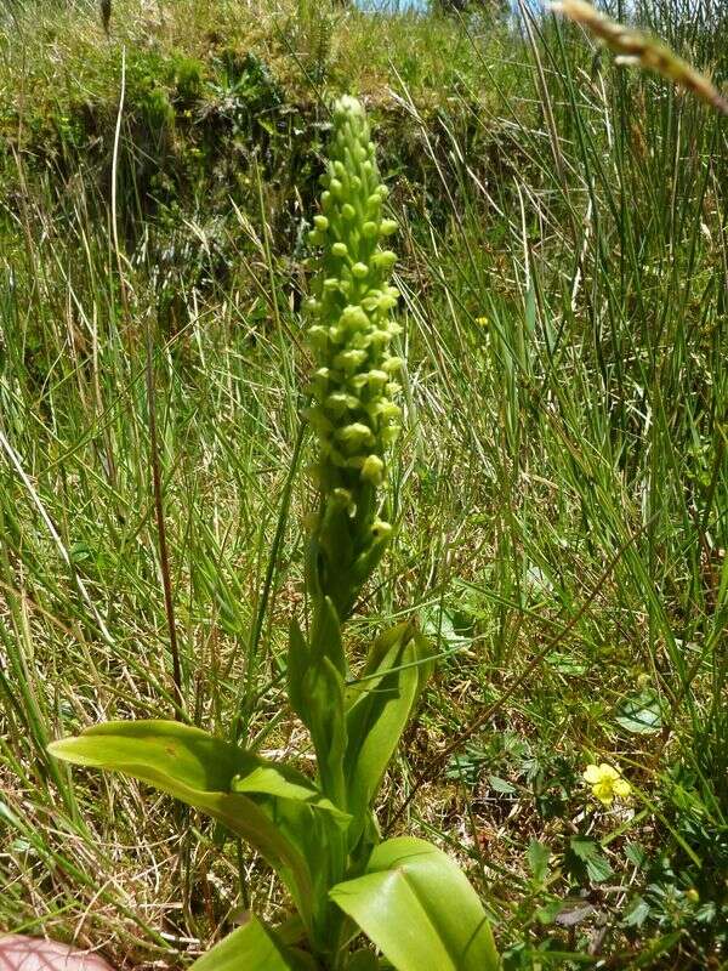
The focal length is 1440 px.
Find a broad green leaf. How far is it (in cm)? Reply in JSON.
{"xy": [216, 787], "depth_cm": 39.6}
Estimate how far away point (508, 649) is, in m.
0.520
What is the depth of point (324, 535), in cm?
38.8
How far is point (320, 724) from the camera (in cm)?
39.3
